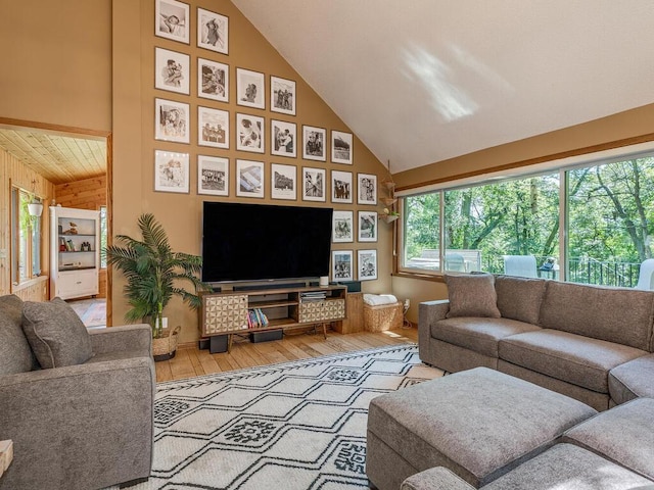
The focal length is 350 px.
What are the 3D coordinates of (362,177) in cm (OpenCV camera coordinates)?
(51, -98, 504)

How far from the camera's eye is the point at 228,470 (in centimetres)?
178

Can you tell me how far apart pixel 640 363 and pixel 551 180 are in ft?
6.57

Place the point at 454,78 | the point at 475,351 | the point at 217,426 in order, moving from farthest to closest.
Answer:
the point at 454,78 → the point at 475,351 → the point at 217,426

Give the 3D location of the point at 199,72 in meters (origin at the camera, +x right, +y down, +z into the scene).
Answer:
(-1.41, -1.91, 3.88)

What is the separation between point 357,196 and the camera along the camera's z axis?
4.98m

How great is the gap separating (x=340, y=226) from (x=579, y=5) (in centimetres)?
321

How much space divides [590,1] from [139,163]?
156 inches

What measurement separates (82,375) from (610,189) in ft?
13.3

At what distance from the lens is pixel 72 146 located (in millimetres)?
4969

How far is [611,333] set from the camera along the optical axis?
254 cm

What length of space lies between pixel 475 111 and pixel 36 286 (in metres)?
7.44

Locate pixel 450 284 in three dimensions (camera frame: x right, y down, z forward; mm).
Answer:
(1212, 387, 3436)

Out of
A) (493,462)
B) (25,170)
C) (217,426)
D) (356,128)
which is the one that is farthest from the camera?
(25,170)

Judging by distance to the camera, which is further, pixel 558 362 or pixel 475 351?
pixel 475 351

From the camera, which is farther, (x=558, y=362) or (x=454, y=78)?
(x=454, y=78)

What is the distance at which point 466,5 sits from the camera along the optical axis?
274 cm

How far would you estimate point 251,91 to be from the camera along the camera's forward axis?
13.7ft

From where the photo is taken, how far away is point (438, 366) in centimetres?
318

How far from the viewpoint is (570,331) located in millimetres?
2779

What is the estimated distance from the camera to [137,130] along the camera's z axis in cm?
357

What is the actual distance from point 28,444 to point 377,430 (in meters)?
1.46
